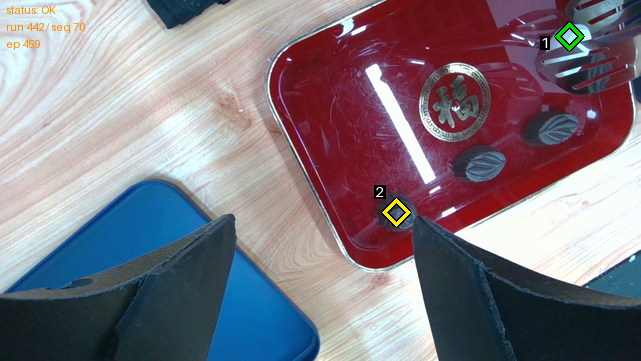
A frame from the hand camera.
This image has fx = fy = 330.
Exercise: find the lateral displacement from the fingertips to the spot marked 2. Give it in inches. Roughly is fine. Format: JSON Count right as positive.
{"right_in": 2}
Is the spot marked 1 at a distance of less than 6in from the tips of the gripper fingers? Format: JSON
{"estimate": false}
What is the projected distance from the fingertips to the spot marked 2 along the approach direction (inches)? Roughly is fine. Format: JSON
{"estimate_in": 2}
